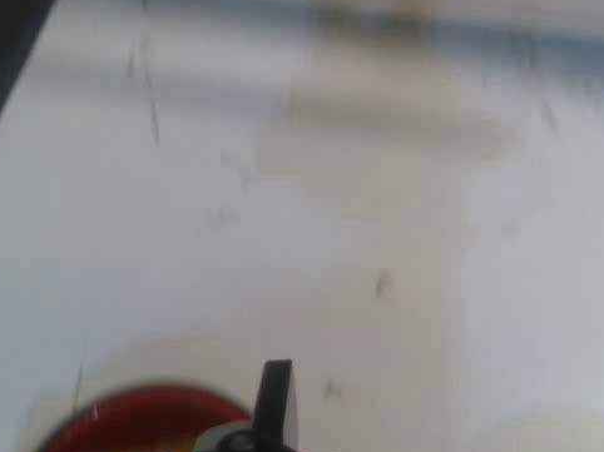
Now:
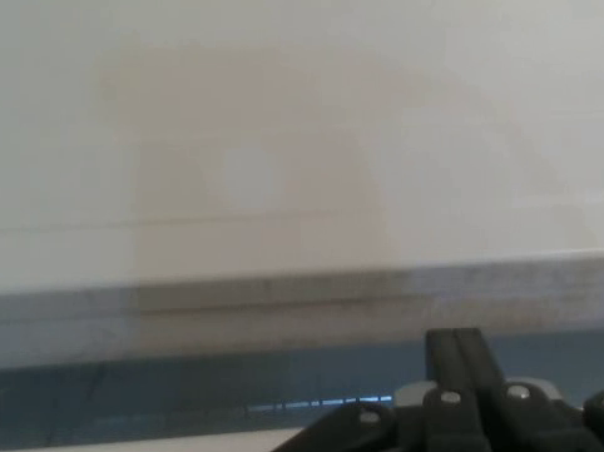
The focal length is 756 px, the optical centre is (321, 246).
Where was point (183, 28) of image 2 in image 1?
out of view
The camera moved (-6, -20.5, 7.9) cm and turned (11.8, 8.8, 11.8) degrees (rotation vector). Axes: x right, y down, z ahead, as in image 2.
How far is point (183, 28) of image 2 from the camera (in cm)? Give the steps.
Match in image 1: out of view, so can't triangulate
Estimated depth ≈ 26.5 cm
